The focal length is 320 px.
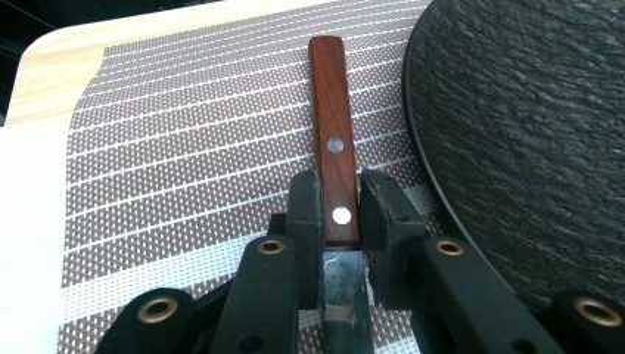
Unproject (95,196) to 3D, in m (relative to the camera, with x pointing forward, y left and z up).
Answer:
(0.116, 0.079, -0.007)

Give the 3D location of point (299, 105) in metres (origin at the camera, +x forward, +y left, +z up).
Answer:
(0.138, 0.005, 0.031)

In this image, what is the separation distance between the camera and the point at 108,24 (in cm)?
19.8

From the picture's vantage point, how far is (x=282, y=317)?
0.052m

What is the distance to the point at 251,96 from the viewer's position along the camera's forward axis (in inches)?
5.49

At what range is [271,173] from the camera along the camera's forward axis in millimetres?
121

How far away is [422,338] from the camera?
0.068 metres

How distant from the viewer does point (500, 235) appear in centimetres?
9.0

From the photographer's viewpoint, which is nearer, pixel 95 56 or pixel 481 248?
pixel 481 248

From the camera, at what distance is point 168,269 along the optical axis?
104mm

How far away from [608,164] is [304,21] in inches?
6.24

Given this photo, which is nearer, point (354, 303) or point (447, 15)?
point (354, 303)

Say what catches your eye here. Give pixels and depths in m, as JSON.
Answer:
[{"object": "dark slate plate", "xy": [532, 133], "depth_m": 0.118}, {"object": "striped placemat", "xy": [183, 148], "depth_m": 0.126}, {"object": "red-brown wooden handle", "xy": [332, 111], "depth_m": 0.107}]

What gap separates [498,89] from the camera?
126 mm

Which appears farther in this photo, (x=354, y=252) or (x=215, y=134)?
(x=215, y=134)

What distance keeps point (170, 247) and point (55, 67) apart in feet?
0.481

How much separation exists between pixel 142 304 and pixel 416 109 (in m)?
0.095

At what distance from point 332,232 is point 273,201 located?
0.032 metres
